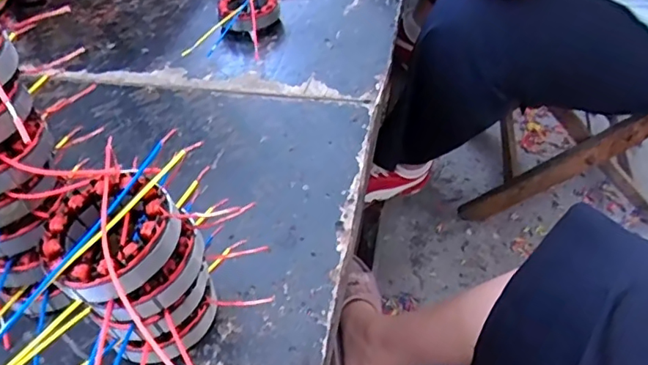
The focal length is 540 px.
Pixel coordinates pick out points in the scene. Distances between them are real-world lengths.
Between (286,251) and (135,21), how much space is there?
497mm

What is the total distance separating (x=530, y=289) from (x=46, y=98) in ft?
1.992

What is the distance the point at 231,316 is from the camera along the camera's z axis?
1.433 feet

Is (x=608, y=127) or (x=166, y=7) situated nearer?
(x=166, y=7)

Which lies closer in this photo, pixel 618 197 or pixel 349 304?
pixel 349 304

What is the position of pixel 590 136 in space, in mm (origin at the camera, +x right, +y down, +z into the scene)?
(479, -82, 972)

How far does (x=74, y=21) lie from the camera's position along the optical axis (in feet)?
2.651

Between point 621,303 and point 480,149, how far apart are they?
86.3 centimetres

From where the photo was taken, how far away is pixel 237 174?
55.8 cm

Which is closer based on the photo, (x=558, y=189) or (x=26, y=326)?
(x=26, y=326)

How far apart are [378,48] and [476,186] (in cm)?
63.4

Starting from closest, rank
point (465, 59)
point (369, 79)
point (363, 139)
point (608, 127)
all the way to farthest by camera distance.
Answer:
point (363, 139), point (369, 79), point (465, 59), point (608, 127)

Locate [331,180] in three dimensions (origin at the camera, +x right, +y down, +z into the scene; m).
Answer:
(0.008, -0.002, 0.533)

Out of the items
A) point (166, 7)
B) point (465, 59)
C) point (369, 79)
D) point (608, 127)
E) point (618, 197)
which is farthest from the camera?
point (618, 197)

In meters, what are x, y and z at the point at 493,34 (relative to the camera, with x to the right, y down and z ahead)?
(0.227, -0.199, 0.723)

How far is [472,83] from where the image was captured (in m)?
0.758

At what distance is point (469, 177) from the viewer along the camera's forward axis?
1.248m

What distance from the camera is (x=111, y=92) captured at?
2.189 ft

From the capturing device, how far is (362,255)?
92.1 cm

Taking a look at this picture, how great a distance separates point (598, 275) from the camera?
46.8 cm

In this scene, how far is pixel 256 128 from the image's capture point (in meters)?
0.601

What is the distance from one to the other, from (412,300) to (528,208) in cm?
34.2

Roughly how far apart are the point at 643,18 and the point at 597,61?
8.7cm
